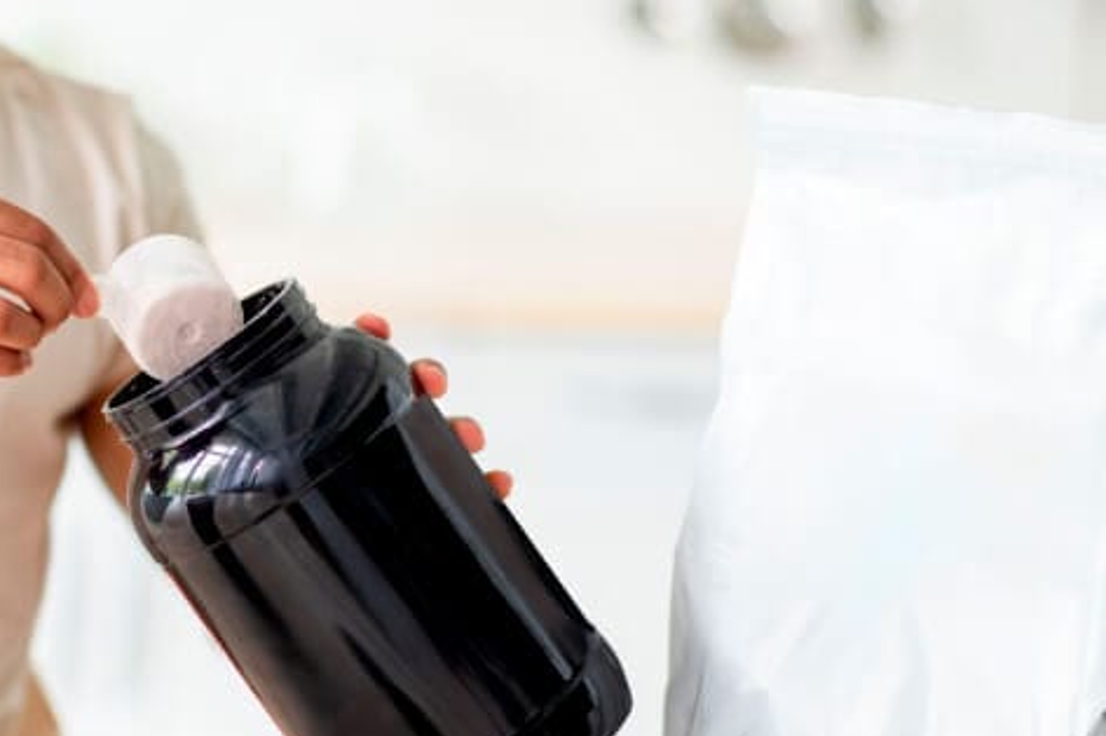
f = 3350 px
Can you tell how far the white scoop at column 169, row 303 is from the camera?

1.37 meters

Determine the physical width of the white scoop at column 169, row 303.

0.05 meters

